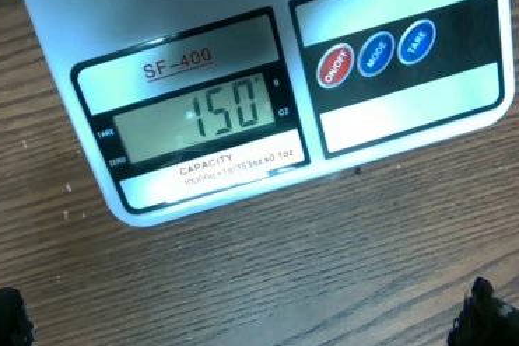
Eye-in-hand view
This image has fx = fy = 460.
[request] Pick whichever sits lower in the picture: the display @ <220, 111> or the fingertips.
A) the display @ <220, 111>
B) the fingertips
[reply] B
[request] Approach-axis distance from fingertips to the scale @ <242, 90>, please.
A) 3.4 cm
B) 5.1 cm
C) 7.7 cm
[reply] C
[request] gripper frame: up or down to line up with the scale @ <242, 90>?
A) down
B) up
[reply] B
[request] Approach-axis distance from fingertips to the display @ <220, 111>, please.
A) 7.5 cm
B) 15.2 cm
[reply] A
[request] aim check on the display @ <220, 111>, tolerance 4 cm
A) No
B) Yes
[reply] B
